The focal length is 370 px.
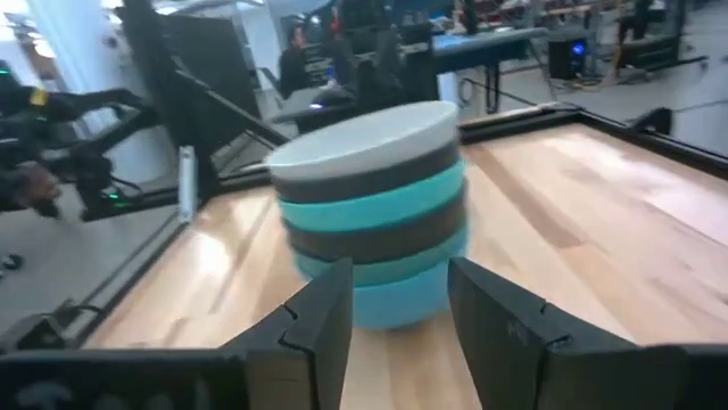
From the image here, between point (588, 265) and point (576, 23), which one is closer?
point (588, 265)

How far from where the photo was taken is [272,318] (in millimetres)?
68

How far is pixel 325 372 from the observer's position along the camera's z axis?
68mm

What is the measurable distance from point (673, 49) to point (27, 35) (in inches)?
249.34

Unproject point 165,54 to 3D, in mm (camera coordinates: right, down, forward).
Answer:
(-343, -263, 629)

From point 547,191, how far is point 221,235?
469mm

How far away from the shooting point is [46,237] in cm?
325.4

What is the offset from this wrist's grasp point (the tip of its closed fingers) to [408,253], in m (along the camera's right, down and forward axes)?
(0.018, 0.012, 0.138)

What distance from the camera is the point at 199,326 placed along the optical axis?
0.375 m

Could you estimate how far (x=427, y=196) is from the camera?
240 millimetres

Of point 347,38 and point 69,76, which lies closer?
point 347,38

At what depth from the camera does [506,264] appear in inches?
14.36

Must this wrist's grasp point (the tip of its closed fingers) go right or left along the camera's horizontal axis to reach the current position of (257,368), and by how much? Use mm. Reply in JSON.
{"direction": "left", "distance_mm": 22}

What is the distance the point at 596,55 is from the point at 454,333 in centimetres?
535.1

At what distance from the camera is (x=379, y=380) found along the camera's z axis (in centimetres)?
27.3

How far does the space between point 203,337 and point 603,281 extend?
37.1 cm

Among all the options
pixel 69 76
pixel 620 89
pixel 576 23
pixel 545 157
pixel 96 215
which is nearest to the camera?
pixel 545 157

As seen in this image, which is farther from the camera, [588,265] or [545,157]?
[545,157]

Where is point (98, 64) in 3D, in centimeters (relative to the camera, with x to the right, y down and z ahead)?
(-260.0, -139.2, 356.6)

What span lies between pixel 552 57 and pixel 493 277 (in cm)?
570.8

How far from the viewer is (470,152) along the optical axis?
679 millimetres

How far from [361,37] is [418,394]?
1.450 ft

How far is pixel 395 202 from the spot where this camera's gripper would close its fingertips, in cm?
12.5

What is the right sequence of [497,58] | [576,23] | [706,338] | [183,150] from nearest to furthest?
[706,338], [183,150], [497,58], [576,23]

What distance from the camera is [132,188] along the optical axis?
80.0cm

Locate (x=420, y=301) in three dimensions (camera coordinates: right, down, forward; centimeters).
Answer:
(3.9, 6.6, 26.0)

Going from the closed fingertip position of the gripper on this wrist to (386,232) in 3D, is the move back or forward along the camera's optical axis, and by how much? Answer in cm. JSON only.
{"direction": "forward", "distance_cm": 13.0}
